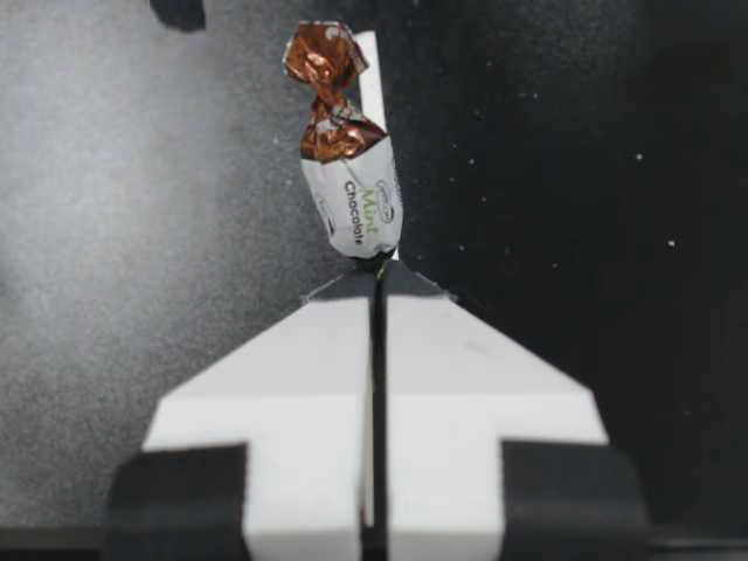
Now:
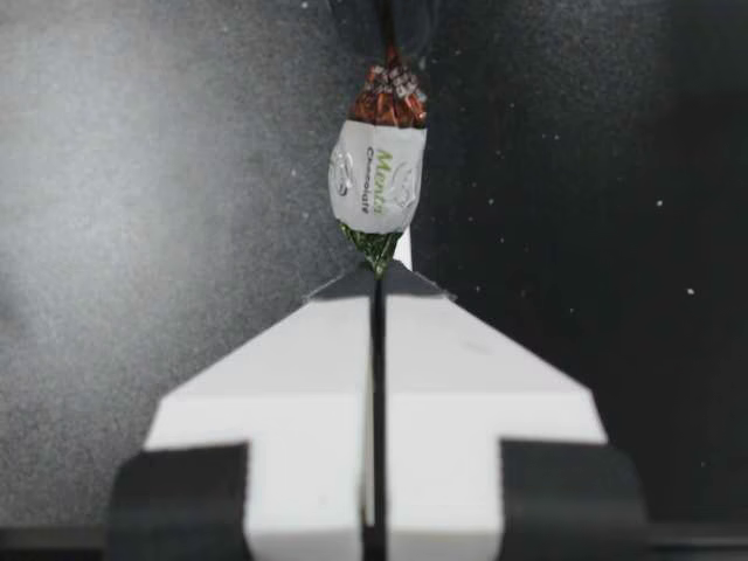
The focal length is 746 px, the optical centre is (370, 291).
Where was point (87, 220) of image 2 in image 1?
[73, 194]
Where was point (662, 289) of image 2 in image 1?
[642, 242]
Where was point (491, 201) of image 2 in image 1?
[472, 161]
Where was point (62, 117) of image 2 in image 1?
[44, 93]
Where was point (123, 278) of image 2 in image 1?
[112, 251]
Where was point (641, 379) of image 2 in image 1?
[623, 332]
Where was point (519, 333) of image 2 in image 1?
[503, 291]
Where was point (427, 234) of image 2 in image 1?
[410, 197]
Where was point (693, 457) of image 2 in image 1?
[676, 406]
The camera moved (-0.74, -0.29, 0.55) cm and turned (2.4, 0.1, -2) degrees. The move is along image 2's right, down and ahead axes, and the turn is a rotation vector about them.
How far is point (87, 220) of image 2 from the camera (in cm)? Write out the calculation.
Match in image 1: (73, 194)
Lens distortion: small
Without the rotation = (73, 194) rotated by (-2.4, -0.1, 2) degrees = (76, 215)
Shift in x = 76 - 87 = -11 px
Pixels from centre = 76 - 370 = -294 px
Depth = (focal length * move right - pixels from centre * move ahead) / shift = (746 * (-0.74) - (-294) * 0.55) / (-11) = (-552.04 - (-161.7)) / (-11) = -390.34 / (-11) = 35.5 cm
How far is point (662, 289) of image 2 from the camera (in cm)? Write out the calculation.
Match in image 1: (642, 242)
Lens distortion: small
Without the rotation = (642, 242) rotated by (-2.4, -0.1, 2) degrees = (641, 283)
Shift in x = 641 - 662 = -21 px
Pixels from centre = 641 - 370 = 271 px
Depth = (focal length * move right - pixels from centre * move ahead) / shift = (746 * (-0.74) - 271 * 0.55) / (-21) = (-552.04 - 149.05) / (-21) = -701.09 / (-21) = 33.4 cm
